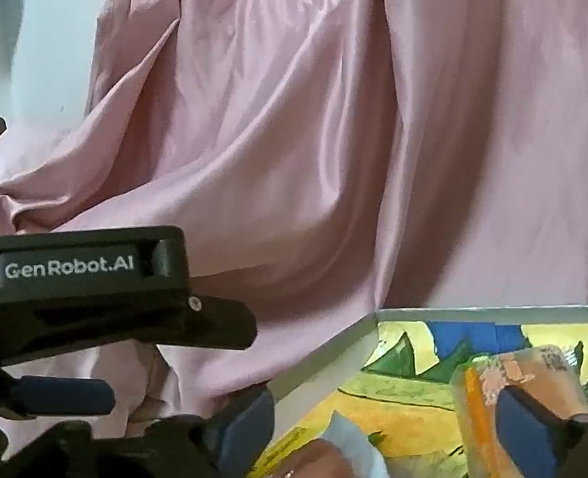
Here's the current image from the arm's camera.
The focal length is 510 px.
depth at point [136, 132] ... 51.1 cm.
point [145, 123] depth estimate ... 51.1 cm.
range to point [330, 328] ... 42.2 cm.
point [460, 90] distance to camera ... 40.5 cm.
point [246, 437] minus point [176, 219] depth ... -24.0 cm.
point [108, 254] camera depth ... 13.3 cm.
